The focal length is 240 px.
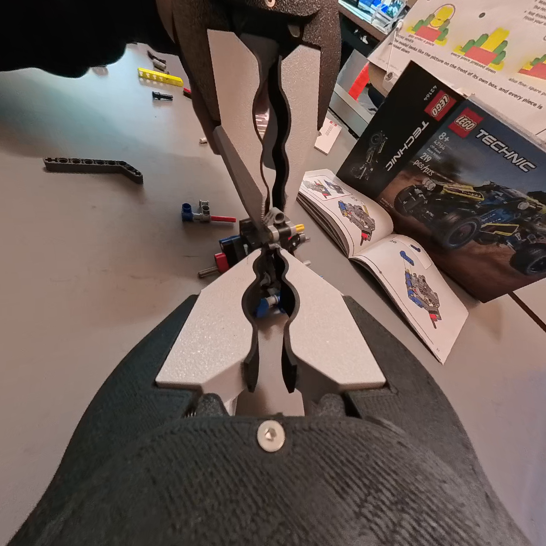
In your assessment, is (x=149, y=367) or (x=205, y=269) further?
(x=205, y=269)

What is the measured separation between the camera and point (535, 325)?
0.332 metres

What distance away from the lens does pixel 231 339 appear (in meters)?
0.076

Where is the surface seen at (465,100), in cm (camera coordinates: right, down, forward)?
(18.4, -16.5, 22.8)

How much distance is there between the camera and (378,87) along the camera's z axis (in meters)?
0.391

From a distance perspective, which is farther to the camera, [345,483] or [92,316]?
[92,316]

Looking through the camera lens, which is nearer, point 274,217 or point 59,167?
point 274,217

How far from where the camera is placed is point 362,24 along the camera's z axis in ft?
4.963

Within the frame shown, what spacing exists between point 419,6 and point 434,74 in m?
0.117

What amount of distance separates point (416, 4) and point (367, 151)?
276 millimetres

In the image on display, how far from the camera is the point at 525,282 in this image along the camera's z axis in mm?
267

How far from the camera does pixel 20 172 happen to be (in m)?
0.173

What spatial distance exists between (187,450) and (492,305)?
1.342 ft

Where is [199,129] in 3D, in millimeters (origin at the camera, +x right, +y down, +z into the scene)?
(-91, -176, 288)

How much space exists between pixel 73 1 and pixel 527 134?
1.228ft

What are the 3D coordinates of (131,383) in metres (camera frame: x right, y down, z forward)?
(-0.038, 0.030, 0.063)

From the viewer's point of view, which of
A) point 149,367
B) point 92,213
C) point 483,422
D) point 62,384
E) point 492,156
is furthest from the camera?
point 492,156

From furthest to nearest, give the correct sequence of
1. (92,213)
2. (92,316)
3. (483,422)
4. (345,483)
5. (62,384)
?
(483,422) → (92,213) → (92,316) → (62,384) → (345,483)

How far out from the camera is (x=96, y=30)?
162mm

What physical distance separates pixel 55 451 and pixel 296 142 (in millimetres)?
198

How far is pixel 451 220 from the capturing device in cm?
28.0

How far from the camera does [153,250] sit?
179 mm

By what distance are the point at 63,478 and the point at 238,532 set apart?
0.122ft
